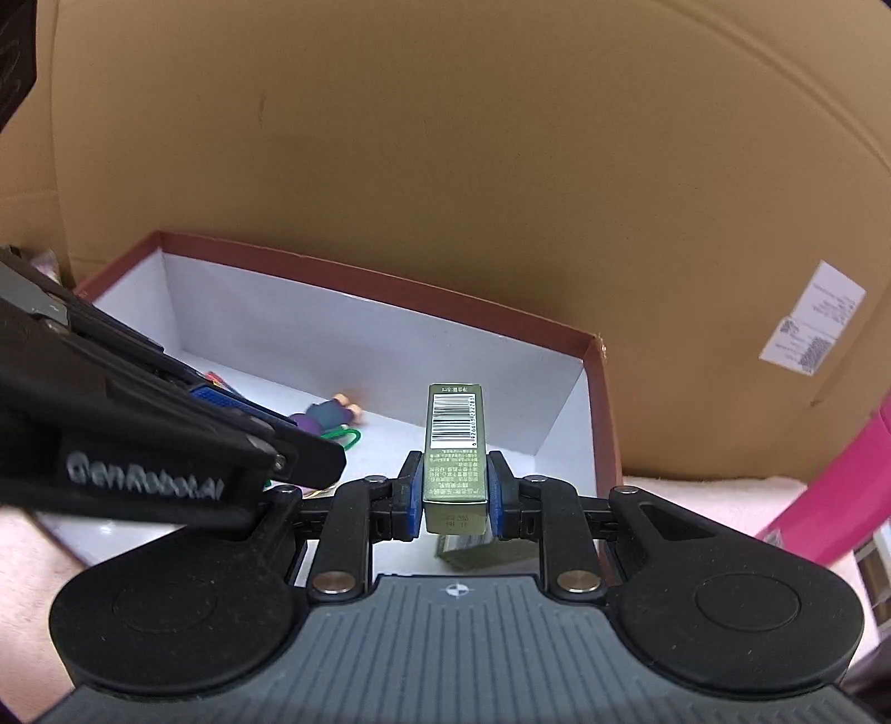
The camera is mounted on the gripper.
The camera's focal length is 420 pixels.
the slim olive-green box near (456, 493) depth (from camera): 12 centimeters
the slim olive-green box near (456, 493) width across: 2 centimeters
